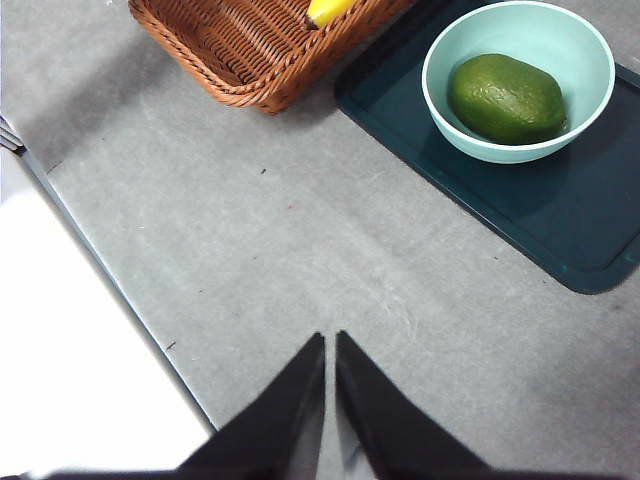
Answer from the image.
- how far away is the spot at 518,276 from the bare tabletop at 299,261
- 15.7 centimetres
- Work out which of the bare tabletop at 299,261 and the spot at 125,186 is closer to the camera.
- the bare tabletop at 299,261
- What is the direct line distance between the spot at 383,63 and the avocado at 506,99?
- 12.8 centimetres
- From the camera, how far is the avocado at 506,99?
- 30.3 centimetres
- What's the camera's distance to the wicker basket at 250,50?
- 42.4 centimetres
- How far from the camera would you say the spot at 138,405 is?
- 33.4 centimetres
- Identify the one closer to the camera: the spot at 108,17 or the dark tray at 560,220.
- the dark tray at 560,220
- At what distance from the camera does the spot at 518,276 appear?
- 31.1 centimetres
